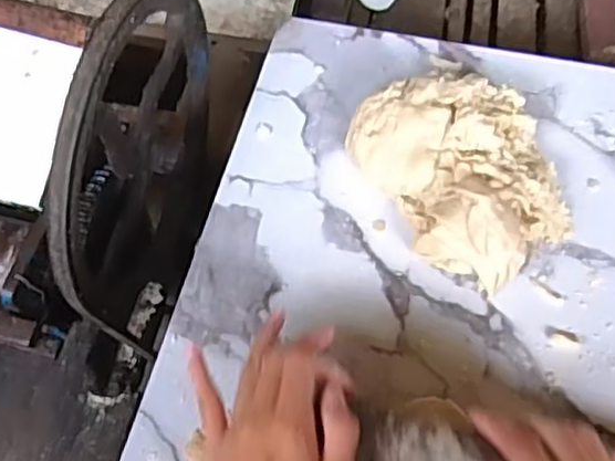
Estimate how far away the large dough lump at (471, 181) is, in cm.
50.3
